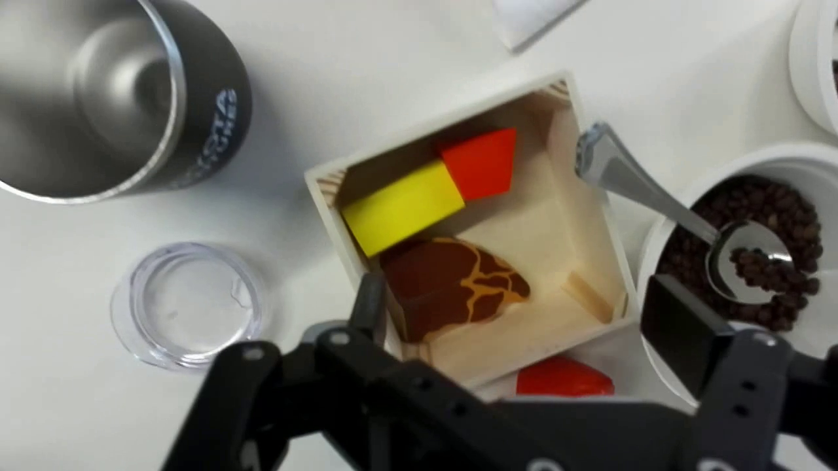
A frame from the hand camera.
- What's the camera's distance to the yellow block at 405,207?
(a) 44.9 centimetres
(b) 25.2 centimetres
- (b) 25.2 centimetres
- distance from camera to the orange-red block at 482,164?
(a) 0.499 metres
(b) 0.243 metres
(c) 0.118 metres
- (b) 0.243 metres
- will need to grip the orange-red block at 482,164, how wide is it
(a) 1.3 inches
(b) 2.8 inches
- (a) 1.3 inches
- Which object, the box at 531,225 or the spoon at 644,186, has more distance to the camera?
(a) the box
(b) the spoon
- (a) the box
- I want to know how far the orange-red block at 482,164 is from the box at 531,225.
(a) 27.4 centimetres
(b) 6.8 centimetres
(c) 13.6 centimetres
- (b) 6.8 centimetres
